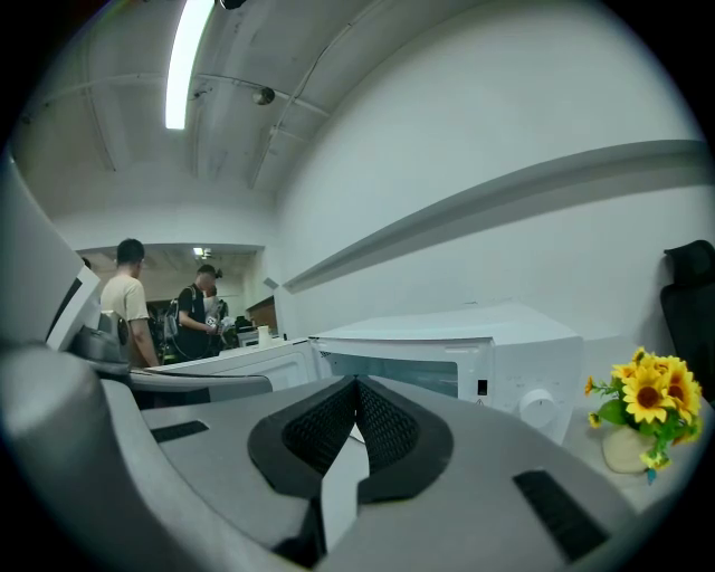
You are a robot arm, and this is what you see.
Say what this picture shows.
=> A gripper's wide-angle camera looks towards a white appliance with a dial and a vase of yellow flowers, with people standing in the background.
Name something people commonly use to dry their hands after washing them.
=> A towel
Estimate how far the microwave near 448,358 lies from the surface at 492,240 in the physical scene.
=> 79.0 centimeters
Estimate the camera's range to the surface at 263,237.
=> 234.7 centimeters
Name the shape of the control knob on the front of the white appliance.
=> Round
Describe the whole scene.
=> A grey gripper with black textured fingers fills the foreground of a fisheye view, in front of a white microwave and a small vase of artificial-looking sunflowers. Behind them is a plain white-walled room with a long ceiling light, and a few people are standing at the left. Part of a black chair can be seen at the right edge.
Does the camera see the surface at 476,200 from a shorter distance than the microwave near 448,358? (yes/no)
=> no
